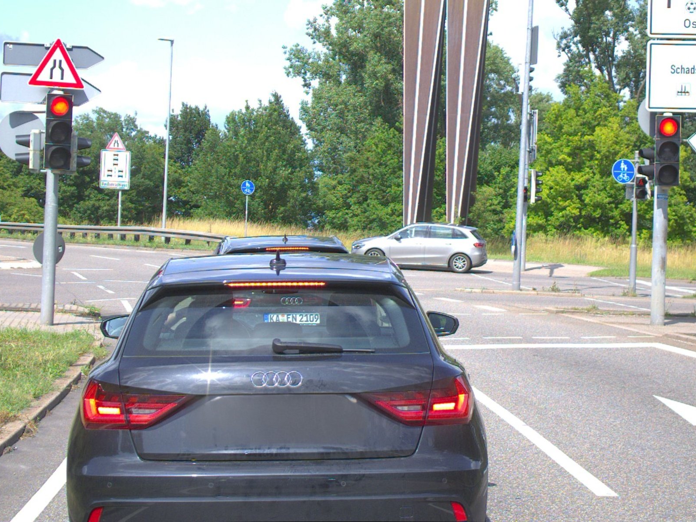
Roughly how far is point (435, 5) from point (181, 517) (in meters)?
60.6

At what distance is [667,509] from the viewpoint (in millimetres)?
8140

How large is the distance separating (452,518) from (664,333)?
16190 mm

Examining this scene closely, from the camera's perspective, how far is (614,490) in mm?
8794

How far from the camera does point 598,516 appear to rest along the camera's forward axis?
315 inches

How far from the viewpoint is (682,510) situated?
8182 millimetres

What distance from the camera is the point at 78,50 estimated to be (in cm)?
2209

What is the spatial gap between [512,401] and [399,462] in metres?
7.33

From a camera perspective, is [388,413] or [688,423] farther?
[688,423]

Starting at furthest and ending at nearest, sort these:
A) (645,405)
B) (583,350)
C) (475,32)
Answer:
1. (475,32)
2. (583,350)
3. (645,405)

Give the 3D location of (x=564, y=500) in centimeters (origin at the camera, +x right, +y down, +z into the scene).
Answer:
(122, 134, 838)

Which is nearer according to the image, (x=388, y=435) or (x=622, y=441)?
(x=388, y=435)

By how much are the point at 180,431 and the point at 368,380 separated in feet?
2.45

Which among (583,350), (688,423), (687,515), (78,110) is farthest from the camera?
(78,110)

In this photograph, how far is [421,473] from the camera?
578 centimetres

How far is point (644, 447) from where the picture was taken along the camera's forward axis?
10.5 meters

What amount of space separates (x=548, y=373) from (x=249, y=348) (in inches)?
354

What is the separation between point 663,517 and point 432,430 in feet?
8.73

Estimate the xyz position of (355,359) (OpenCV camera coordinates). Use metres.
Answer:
(0.03, 0.38, 5.78)

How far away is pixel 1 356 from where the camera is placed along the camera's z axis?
15.4 m

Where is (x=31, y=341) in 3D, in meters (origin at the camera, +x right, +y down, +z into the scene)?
(-3.85, 0.97, 18.10)

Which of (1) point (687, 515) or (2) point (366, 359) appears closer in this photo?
(2) point (366, 359)

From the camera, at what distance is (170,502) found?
18.5 feet
